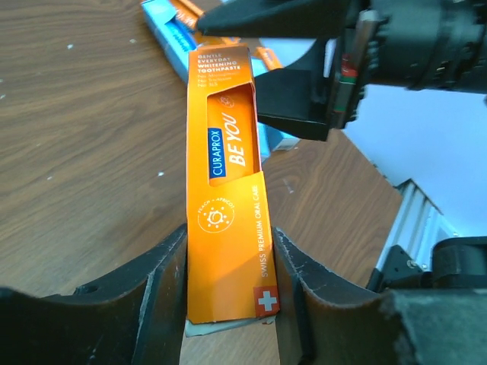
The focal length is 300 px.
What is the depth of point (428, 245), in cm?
52.5
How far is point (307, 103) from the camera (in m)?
0.20
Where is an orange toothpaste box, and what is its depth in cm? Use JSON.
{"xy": [232, 284], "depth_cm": 11.4}
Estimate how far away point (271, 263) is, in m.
0.12
